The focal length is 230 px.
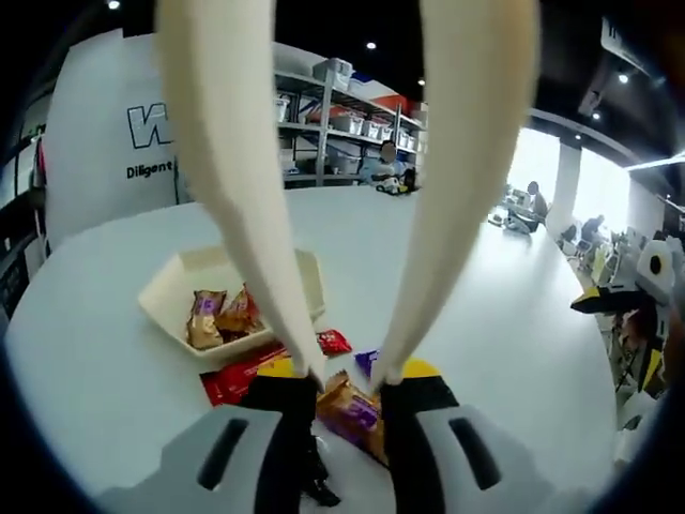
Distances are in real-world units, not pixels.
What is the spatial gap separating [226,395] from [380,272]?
0.261m

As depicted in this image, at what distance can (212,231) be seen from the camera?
0.426 metres

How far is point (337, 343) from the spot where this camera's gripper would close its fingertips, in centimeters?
6.5

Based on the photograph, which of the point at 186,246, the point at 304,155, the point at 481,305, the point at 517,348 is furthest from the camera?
the point at 304,155

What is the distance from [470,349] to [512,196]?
3.532 metres

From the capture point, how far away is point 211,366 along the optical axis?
0.143 metres

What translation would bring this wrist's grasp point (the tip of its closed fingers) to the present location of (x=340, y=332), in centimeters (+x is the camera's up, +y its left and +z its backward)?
(-2.1, 0.3, -8.5)

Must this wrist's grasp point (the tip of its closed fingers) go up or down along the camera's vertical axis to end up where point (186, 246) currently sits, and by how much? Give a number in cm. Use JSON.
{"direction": "up", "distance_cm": 7.1}

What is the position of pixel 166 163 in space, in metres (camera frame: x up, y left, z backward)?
(0.950, 1.816, -1.578)

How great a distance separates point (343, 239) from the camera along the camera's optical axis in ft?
1.463

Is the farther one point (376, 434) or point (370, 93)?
point (370, 93)

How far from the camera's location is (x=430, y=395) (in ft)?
0.203

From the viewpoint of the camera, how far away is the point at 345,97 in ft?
7.424

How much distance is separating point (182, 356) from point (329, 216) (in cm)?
50.1

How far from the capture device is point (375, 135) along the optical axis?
2.767 metres

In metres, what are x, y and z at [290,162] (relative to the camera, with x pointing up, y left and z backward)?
(1.062, 0.627, -2.303)

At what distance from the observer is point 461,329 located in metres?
0.222

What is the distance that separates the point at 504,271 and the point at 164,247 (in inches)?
26.33

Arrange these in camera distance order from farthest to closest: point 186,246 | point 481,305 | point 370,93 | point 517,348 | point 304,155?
point 370,93 → point 304,155 → point 186,246 → point 481,305 → point 517,348

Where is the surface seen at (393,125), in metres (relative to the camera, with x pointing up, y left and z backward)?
(2.124, -0.746, -3.147)

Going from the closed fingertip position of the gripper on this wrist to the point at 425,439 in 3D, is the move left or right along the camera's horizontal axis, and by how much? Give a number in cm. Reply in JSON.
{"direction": "right", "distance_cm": 2.3}

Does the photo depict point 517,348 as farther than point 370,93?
No

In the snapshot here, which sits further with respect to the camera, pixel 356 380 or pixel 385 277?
pixel 385 277

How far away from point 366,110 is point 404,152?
1098 millimetres

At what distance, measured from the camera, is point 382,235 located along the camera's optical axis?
1.606 feet

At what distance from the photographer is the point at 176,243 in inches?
13.86

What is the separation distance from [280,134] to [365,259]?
8.589ft
